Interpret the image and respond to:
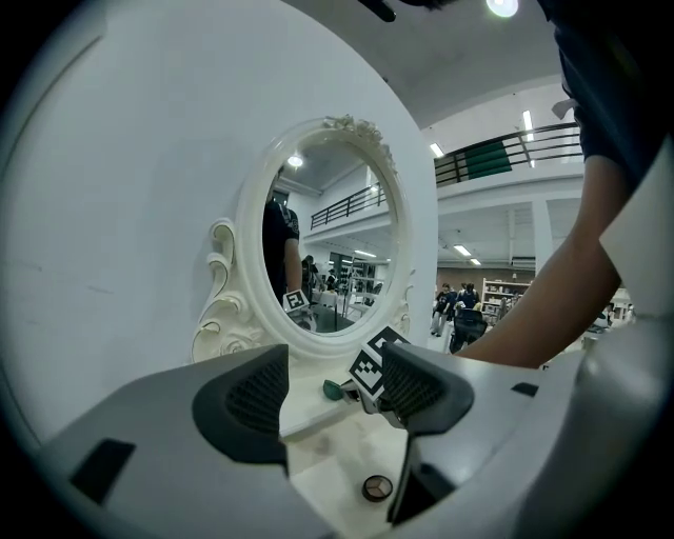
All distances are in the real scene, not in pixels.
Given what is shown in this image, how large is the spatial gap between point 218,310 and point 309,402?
253mm

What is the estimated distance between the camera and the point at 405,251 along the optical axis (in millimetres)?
552

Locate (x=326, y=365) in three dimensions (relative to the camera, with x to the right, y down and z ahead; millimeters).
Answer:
(-19, 261, 381)

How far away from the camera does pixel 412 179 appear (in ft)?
2.059

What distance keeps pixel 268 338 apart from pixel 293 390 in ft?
0.434

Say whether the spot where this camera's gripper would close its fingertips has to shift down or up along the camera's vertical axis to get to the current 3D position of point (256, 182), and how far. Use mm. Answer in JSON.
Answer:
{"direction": "up", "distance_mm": 214}

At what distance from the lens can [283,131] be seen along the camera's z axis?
1.005 ft

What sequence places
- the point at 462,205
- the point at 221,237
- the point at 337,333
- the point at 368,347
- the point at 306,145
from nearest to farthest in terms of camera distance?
1. the point at 368,347
2. the point at 221,237
3. the point at 306,145
4. the point at 337,333
5. the point at 462,205

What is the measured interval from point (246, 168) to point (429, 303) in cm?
92.0

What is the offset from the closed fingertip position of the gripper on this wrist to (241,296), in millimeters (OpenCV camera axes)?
(-176, 0, 154)

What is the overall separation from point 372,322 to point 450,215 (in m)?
3.001

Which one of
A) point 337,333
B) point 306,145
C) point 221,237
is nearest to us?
point 221,237

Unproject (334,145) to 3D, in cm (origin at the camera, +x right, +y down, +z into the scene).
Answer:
(0.1, -35.0, 39.4)

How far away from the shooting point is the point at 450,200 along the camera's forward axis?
2300mm

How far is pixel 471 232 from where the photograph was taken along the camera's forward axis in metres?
2.990

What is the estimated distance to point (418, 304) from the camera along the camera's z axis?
0.663m

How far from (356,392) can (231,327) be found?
25.5cm

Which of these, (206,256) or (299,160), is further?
(299,160)

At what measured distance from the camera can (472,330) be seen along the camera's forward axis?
1962 mm

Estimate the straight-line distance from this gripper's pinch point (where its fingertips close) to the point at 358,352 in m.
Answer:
0.125

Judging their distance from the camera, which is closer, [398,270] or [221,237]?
[221,237]

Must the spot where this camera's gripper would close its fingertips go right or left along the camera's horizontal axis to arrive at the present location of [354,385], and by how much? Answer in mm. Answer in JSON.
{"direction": "right", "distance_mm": 26}

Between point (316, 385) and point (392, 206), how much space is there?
60.7cm

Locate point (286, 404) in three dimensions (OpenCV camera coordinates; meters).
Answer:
(-0.091, 0.269, 0.247)

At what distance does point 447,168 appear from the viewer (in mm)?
2501

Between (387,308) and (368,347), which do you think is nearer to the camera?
(368,347)

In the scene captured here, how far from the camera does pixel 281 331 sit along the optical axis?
300 mm
